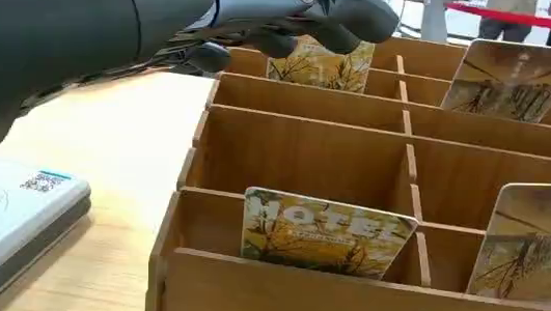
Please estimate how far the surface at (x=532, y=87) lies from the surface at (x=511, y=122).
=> about 18 mm
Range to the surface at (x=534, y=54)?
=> about 166 mm
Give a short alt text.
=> A dark robotic hand reaches over a wooden divided box holding hotel cards.
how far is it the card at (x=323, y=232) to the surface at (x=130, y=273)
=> about 122 mm
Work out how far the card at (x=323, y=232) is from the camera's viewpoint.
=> about 123 mm
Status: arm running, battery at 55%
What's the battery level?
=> 55%
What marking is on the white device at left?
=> a QR code
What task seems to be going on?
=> handling or sorting hotel cards
